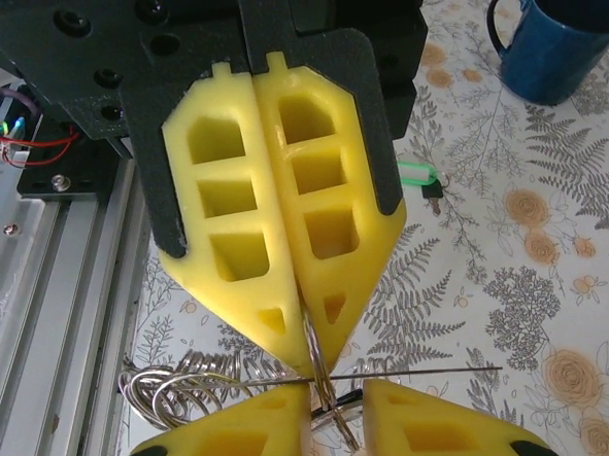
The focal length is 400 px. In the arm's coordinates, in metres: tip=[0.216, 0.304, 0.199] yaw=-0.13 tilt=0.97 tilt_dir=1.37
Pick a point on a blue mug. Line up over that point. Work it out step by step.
Blue mug: at (562, 36)
Spot straight below the gripper: (308, 450)
Offset right in the image ≈ 0.217 m
Offset up in the image ≈ 0.320 m
Image right, in the arm's axes = (cos(yaw), sin(yaw)) = (cos(-0.13), sin(-0.13)) = (0.992, -0.130)
Image up, in the arm's axes = (-sin(yaw), cos(yaw)) = (0.130, 0.992)
Move = offset right · image right + offset up · image up = 0.217 · (0.992, -0.130) + 0.320 · (0.130, 0.992) = (0.257, 0.289) m
Goal = tip + move = (0.216, 0.304) + (0.257, 0.289) = (0.473, 0.593) m
Length of the move = √(0.257² + 0.289²) = 0.387 m
Lined up to begin with (within 0.02 m)? 0.387 ≥ 0.02, so no
